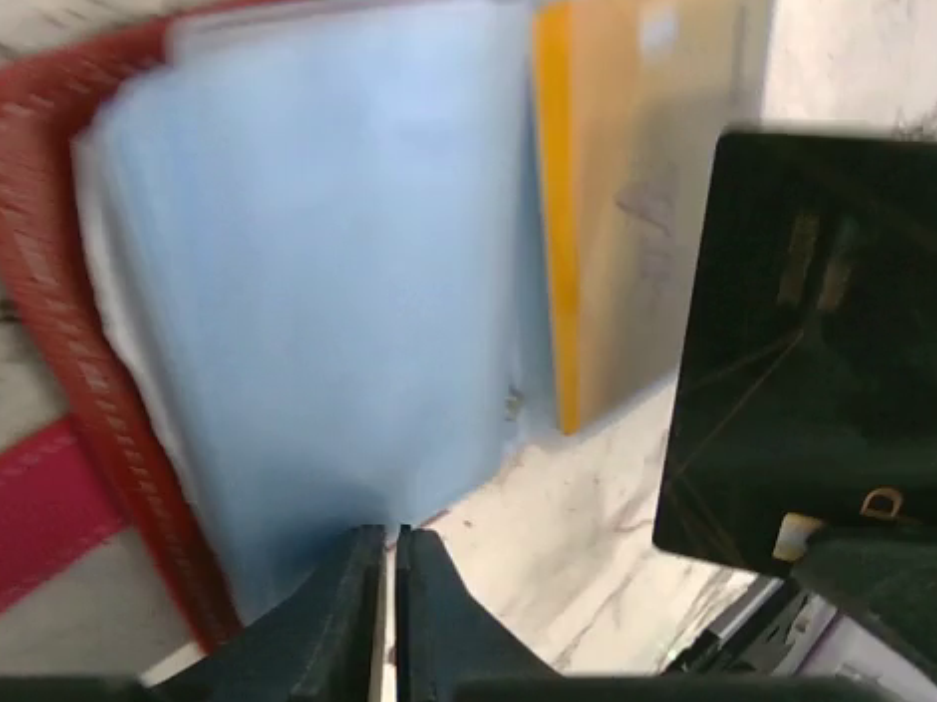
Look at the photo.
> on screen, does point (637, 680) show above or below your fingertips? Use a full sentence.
In the frame, point (637, 680) is below the fingertips.
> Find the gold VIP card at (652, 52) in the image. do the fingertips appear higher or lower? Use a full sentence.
The fingertips are lower in the image.
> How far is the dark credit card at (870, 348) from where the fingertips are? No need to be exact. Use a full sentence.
Measured from the fingertips, the dark credit card at (870, 348) is 4 inches away.
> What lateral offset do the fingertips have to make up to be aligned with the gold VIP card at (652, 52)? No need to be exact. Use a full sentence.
I need to move sideways to line up with the gold VIP card at (652, 52), and the move is 2 inches right.
